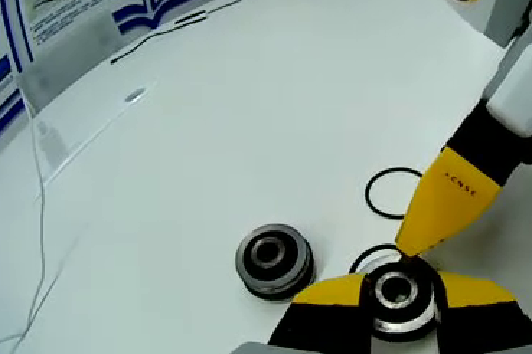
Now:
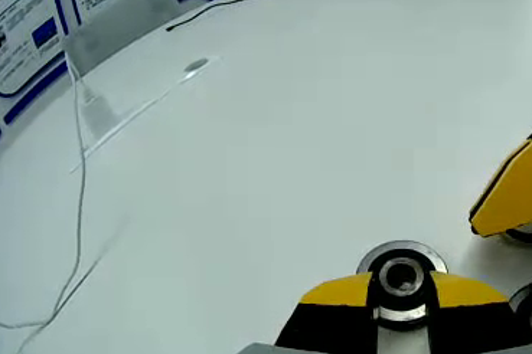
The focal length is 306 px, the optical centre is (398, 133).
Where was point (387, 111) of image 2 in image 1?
[290, 118]
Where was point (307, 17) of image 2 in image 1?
[234, 41]
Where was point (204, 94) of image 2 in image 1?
[143, 120]
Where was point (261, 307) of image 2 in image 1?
[185, 287]
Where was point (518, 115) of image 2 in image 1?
[407, 109]
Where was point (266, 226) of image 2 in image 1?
[188, 223]
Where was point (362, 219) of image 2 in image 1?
[261, 209]
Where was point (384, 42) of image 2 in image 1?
[297, 57]
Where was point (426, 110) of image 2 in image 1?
[323, 113]
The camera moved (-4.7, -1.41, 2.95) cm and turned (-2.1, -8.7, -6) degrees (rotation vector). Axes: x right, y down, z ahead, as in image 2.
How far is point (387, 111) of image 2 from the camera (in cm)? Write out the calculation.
In image 1: (290, 118)
Lens distortion: too large to triangulate
Depth by eye ≈ 25.7 cm
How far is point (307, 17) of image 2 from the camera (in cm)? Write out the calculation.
In image 1: (234, 41)
Lens distortion: too large to triangulate
Depth by eye ≈ 49.7 cm
